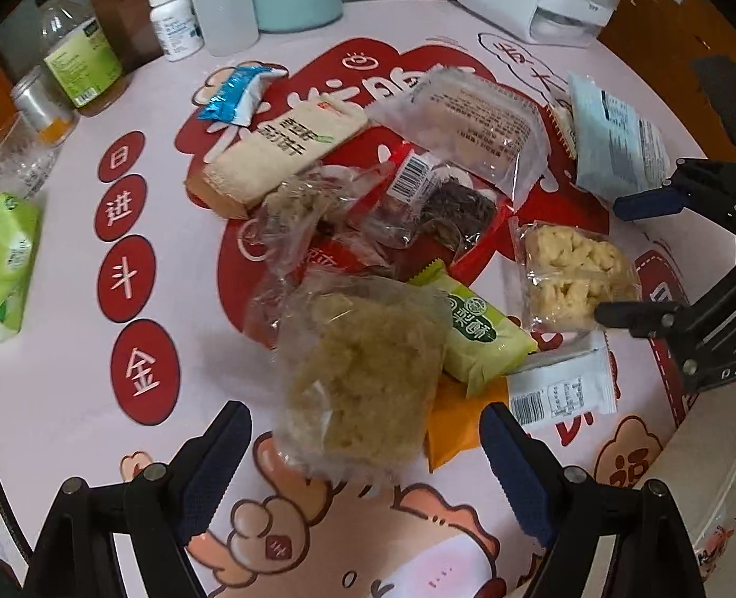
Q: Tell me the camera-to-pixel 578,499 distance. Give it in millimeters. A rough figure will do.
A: 56
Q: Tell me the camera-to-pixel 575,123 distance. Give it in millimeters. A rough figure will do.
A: 207
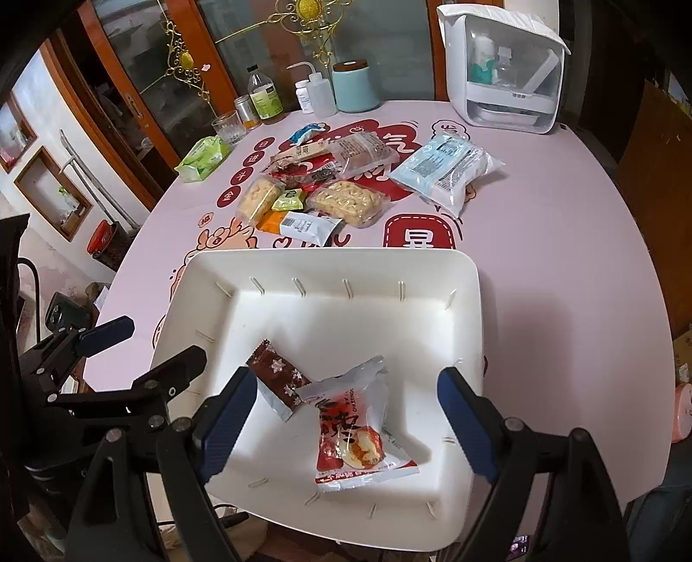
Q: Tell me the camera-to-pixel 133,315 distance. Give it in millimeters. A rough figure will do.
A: 384
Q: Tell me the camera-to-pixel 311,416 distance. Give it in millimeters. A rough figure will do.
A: 253
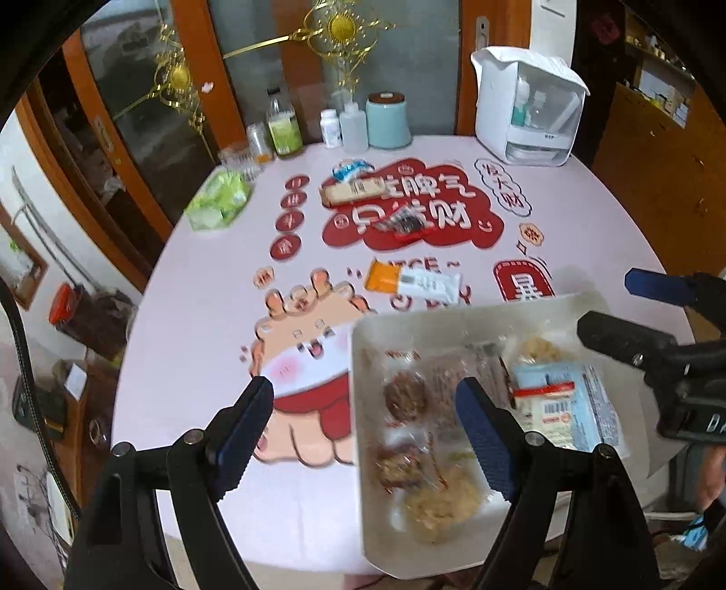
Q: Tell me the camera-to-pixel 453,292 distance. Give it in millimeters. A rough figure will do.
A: 358
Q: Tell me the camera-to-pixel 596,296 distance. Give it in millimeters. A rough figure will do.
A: 249
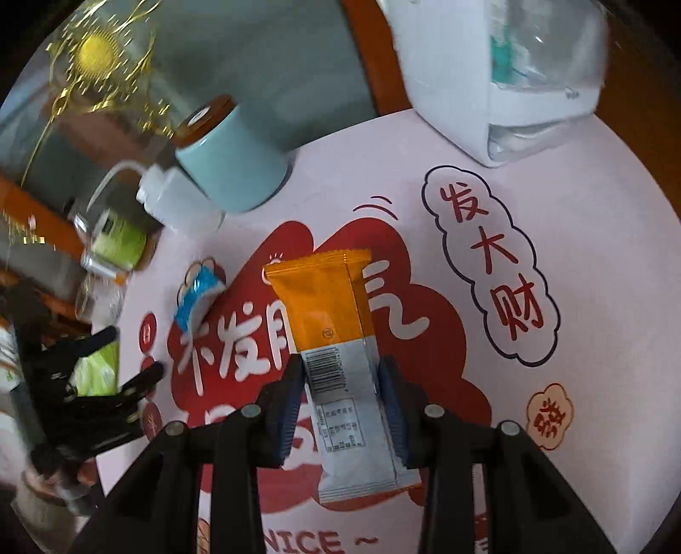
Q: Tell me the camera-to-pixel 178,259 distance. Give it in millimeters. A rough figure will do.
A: 332
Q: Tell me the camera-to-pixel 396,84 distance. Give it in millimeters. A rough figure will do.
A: 277
